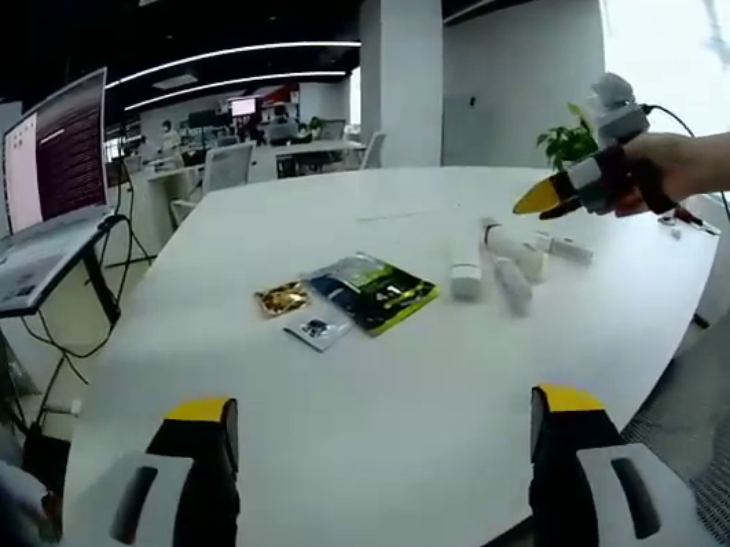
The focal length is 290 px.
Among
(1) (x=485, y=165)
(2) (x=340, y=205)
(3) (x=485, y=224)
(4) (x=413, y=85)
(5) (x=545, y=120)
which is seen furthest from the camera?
(1) (x=485, y=165)

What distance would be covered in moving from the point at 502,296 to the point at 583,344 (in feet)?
0.42

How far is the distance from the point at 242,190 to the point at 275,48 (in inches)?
209.41

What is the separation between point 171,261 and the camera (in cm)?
47.7

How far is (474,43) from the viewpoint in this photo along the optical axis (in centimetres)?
268.0

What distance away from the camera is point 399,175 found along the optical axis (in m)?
1.07

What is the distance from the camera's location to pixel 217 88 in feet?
15.97

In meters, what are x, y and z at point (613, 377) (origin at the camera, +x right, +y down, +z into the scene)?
(0.254, 0.113, 0.204)

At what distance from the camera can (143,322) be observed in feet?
1.04

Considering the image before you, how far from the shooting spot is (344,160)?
321.4 centimetres

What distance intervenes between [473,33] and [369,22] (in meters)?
1.43

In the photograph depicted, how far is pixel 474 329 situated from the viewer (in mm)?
301

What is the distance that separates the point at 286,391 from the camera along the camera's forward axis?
240mm

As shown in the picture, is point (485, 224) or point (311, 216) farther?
point (311, 216)

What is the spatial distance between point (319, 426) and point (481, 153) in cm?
368.7

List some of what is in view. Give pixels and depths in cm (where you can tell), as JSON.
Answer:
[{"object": "gold sachet", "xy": [282, 298], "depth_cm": 36.3}, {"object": "laptop", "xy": [58, 150]}, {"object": "small dark sachet", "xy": [316, 330], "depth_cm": 31.1}, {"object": "tube", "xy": [466, 274], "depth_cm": 34.6}, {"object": "white table", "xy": [349, 437], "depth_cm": 19.9}, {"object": "bottles", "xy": [514, 260], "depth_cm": 38.2}]

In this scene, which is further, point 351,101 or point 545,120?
point 351,101

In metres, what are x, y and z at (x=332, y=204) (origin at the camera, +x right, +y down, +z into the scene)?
(-0.086, -0.178, 0.733)
